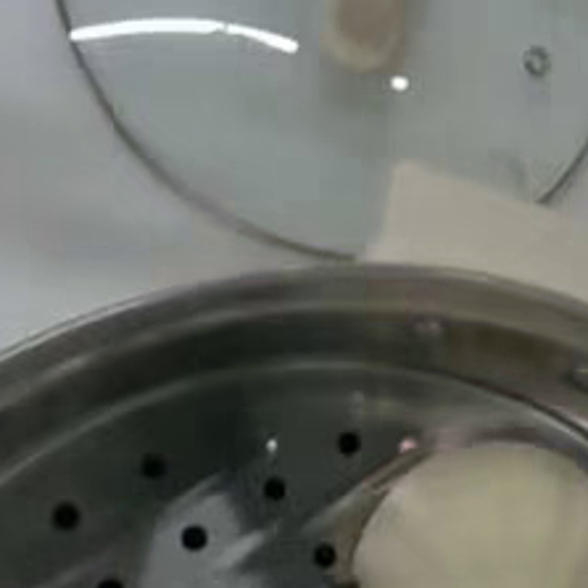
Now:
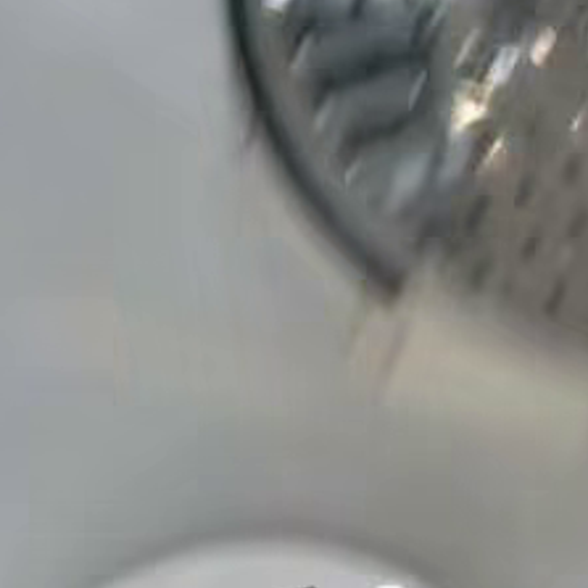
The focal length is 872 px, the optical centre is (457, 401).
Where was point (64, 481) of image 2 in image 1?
out of view
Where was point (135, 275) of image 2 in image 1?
out of view
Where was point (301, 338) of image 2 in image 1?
out of view
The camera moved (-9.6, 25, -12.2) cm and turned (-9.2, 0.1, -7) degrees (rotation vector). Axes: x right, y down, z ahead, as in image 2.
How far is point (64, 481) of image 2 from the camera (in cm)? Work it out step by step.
Match in image 1: out of view, so can't triangulate
Estimated depth ≈ 45.1 cm
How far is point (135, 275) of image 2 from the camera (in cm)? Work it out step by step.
Match in image 1: out of view, so can't triangulate
Estimated depth ≈ 46.0 cm
